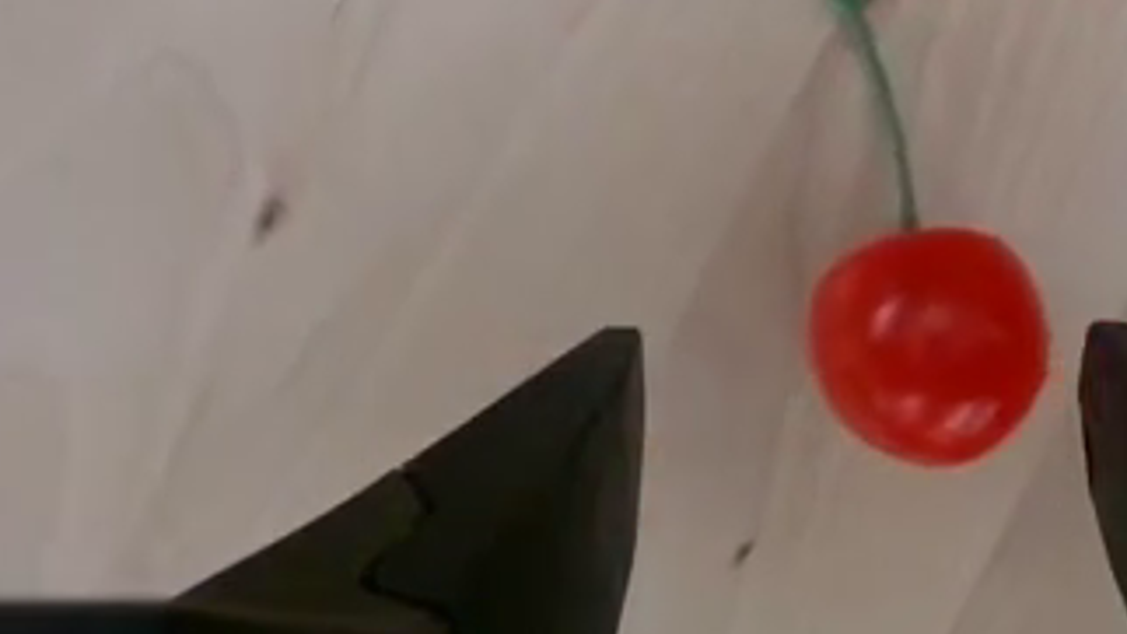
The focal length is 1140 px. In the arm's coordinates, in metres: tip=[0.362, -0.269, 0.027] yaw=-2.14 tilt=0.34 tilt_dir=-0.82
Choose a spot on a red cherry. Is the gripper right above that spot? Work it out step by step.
Red cherry: pixel (932, 348)
Going straight down, the gripper lands at: (815, 349)
Gap right in the image ≈ 0.012 m
Gap up in the image ≈ 0.000 m
Image right, in the arm's axes = (cos(yaw), sin(yaw)) = (cos(-2.14), sin(-2.14)) = (-0.539, -0.842)
Image up, in the arm's axes = (-sin(yaw), cos(yaw)) = (0.842, -0.539)
Move = gap right × image right + gap up × image up = 0.012 × (-0.539, -0.842) + 0.000 × (0.842, -0.539) = (-0.006, -0.010) m
Goal = tip + move = (0.362, -0.269) + (-0.006, -0.010) = (0.356, -0.279) m
Length of the move = √((-0.006)² + (-0.010)²) = 0.012 m
Lined up (within 0.02 m)? 0.012 < 0.02, so yes
